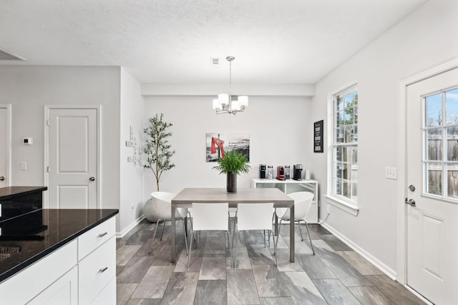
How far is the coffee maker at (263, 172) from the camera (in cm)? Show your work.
Endpoints: (262, 164), (262, 178)
Real size ~ 29.3 cm
Size in the image = 178 - 164 = 14 px
Focal length ~ 240 px
Distance from the camera = focal length * real size / size in the image = 240 * 29.3 / 14 = 502.3 cm
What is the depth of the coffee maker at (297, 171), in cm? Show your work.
Endpoints: (298, 164), (297, 180)
Real size ~ 31.6 cm
Size in the image = sqrt((298 - 297)**2 + (180 - 164)**2) = 16 px
Distance from the camera = focal length * real size / size in the image = 240 * 31.6 / 16 = 474.0 cm
